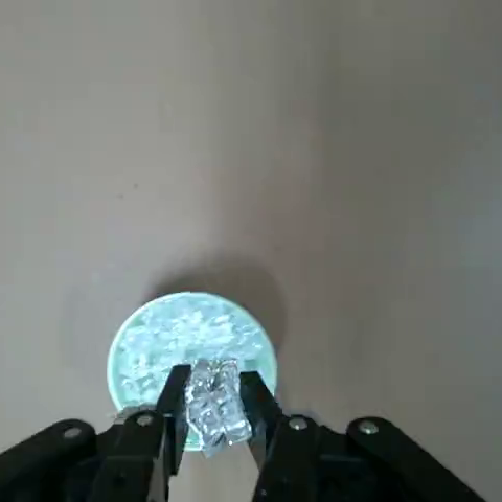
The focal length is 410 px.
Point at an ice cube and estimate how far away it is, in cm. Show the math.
Position in the image: (219, 409)
Edge pixels: (204, 359), (223, 445)
Size in pixels = √((223 - 204)² + (445 - 359)²) = 88 px
Real size ≈ 2.9 cm
Distance = focal length × real size / size in pixels = 410 × 2.9 / 88 = 13.5 cm
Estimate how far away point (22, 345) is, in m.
0.38
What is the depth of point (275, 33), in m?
0.34
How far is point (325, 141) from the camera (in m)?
0.35
